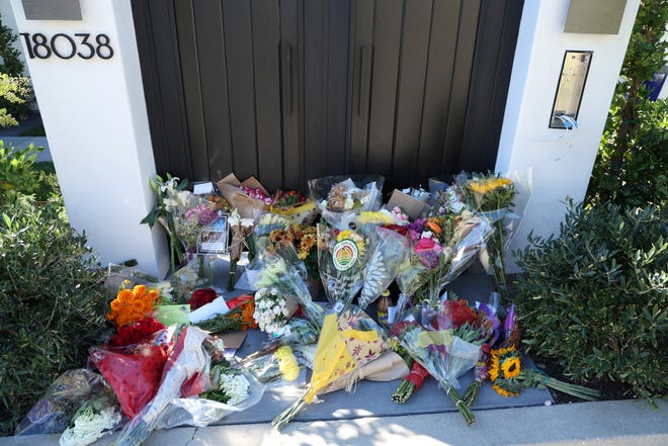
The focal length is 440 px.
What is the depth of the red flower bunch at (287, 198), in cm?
343.4
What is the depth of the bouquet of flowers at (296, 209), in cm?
330.1
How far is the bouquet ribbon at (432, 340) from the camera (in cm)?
252.3
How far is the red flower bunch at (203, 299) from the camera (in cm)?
302.5
